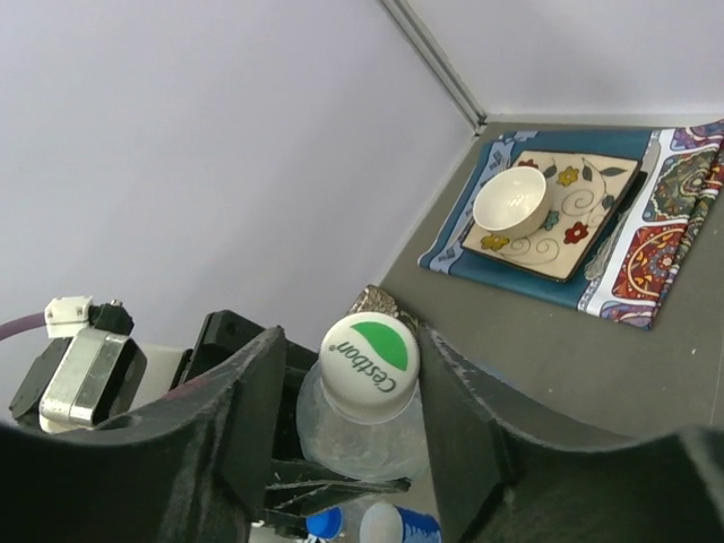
Which one's nearer, the spot at pixel [148, 327] or the white bottle cap near [370, 354]?
1. the spot at pixel [148, 327] 2. the white bottle cap near [370, 354]
2. the white bottle cap near [370, 354]
How much is the distance from the spot at pixel [459, 319] to the white bottle cap near [370, 354]?
1. 23.5 inches 2. 34.4 inches
1. 23.5 inches
Say which is nearer to the lens: the spot at pixel [172, 256] or the spot at pixel [79, 72].
1. the spot at pixel [172, 256] 2. the spot at pixel [79, 72]
2. the spot at pixel [79, 72]
How do the spot at pixel [455, 246] and the spot at pixel [65, 164] compare, which is closer to the camera?
1. the spot at pixel [65, 164] 2. the spot at pixel [455, 246]
1. the spot at pixel [65, 164]
